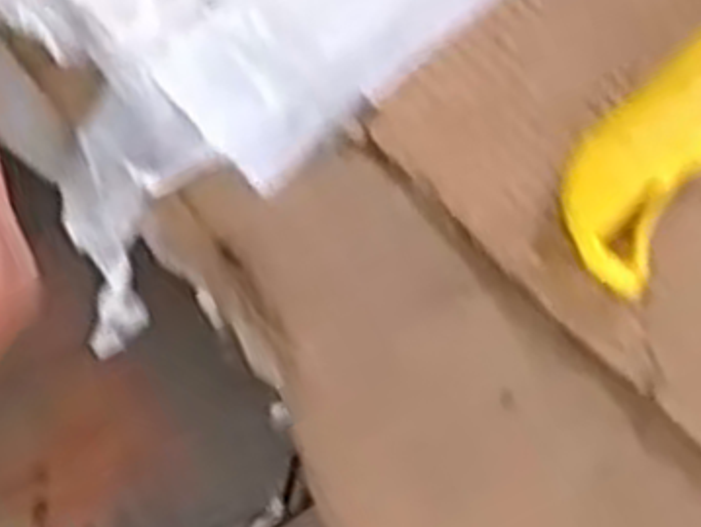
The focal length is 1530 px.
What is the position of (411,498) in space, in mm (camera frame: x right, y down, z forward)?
(20, 76, 498)

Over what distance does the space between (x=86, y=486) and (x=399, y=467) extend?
757 mm

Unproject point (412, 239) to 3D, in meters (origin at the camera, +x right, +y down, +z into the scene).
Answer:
(0.021, -0.008, 0.518)

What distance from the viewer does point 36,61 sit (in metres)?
0.556

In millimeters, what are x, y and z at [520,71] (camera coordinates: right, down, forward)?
(58, -66, 521)

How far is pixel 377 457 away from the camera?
50.1cm

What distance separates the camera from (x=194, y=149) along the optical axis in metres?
0.524

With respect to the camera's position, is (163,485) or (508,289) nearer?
(508,289)

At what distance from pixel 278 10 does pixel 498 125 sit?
8.9 centimetres

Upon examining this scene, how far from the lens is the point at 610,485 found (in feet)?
1.612

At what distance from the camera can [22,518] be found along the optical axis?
3.985ft

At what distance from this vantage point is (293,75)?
1.744 ft

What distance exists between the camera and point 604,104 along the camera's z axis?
20.22 inches

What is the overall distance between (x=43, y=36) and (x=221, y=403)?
0.701 metres

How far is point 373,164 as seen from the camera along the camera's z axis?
1.724 ft

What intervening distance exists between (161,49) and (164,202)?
0.053 metres

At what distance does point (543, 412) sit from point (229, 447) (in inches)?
29.23

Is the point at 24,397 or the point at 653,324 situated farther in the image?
the point at 24,397

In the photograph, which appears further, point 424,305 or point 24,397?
point 24,397

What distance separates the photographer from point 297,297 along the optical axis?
1.686ft

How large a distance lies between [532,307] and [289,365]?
0.271 feet
